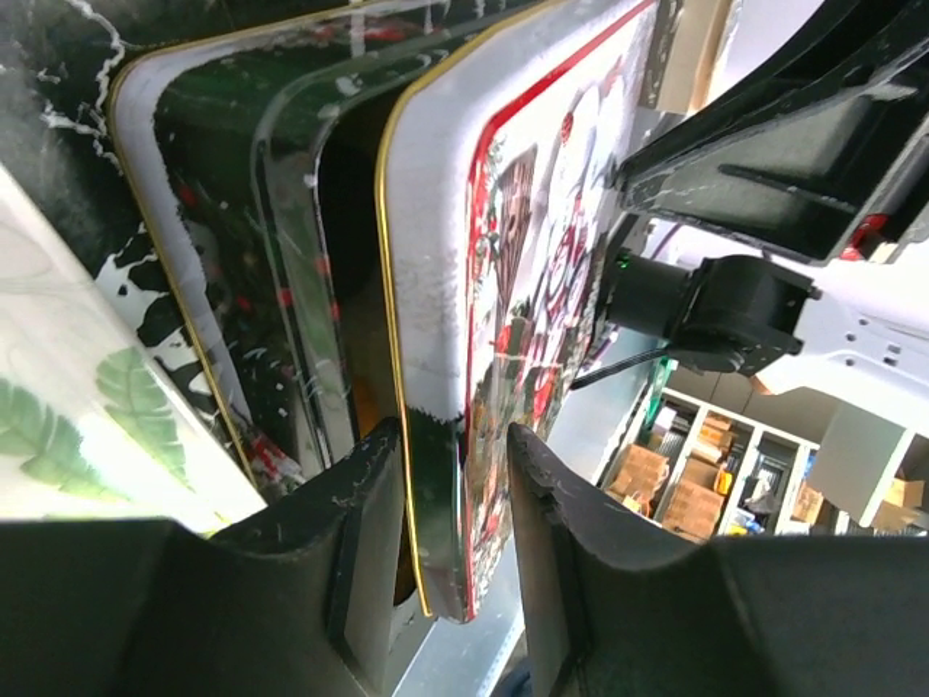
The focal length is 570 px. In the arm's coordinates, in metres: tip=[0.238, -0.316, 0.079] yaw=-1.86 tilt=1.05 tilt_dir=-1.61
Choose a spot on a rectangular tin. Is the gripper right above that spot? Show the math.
Rectangular tin: pixel (203, 190)
Going straight down, the gripper lands at: (459, 427)
Offset right in the image ≈ -0.028 m
Offset up in the image ≈ 0.065 m
Image right, in the arm's axes = (cos(yaw), sin(yaw)) = (cos(-1.86), sin(-1.86)) = (-0.285, -0.958)
Image up, in the arm's axes = (-sin(yaw), cos(yaw)) = (0.958, -0.285)
Move = offset right × image right + offset up × image up = -0.028 × (-0.285, -0.958) + 0.065 × (0.958, -0.285) = (0.070, 0.008) m
Target = tip + move = (0.238, -0.316) + (0.070, 0.008) = (0.308, -0.308) m
Length of the move = √(0.070² + 0.008²) = 0.070 m
Lined up (within 0.02 m)? 0.070 ≥ 0.02, so no
